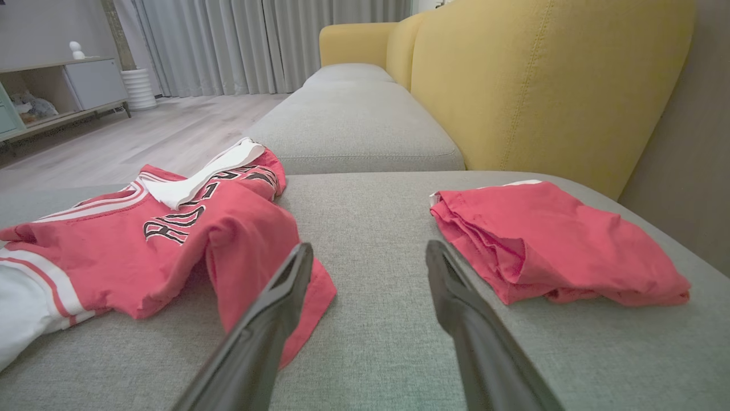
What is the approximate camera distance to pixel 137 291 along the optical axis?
7.80 inches

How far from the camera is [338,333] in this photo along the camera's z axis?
0.600 feet

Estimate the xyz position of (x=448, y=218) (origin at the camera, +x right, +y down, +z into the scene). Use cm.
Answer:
(7.5, -0.9, 25.4)

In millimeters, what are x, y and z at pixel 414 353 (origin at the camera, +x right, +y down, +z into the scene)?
(30, 76, 173)

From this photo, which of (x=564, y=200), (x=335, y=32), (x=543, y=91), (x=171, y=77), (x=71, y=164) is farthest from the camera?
(x=171, y=77)

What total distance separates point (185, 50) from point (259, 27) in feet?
2.919

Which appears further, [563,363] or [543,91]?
[543,91]

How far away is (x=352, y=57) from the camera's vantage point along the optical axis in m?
2.538

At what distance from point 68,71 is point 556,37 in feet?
9.538

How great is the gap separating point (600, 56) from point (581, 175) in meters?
0.211

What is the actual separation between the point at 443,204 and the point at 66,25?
350.0 cm

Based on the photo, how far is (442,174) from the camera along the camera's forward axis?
1.385 ft

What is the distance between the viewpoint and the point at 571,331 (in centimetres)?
18.2

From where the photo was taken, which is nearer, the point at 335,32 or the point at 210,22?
the point at 335,32

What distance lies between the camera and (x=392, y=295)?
0.208 metres

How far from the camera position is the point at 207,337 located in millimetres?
178

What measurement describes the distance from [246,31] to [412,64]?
8.462ft

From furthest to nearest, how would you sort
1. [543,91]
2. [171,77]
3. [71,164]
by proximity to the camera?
[171,77] > [71,164] > [543,91]

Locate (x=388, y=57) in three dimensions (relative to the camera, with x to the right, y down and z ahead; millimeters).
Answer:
(184, -1401, 2280)

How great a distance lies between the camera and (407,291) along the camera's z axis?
21.0 cm

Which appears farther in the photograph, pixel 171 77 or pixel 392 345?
pixel 171 77

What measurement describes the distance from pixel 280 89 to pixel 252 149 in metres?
3.481

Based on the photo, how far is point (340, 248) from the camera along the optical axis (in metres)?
0.250
